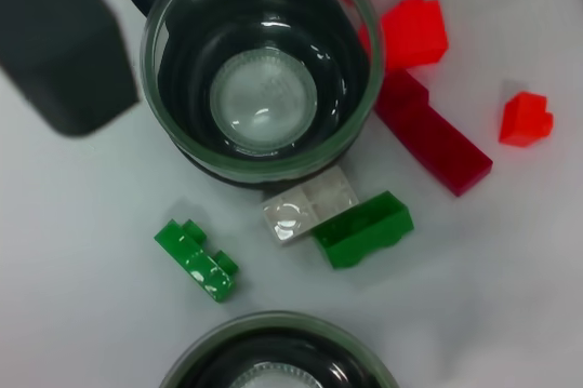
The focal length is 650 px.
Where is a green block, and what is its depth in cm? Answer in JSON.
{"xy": [378, 223], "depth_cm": 22.3}
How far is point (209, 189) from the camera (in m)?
0.242
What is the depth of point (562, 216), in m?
0.237
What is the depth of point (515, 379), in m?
0.226
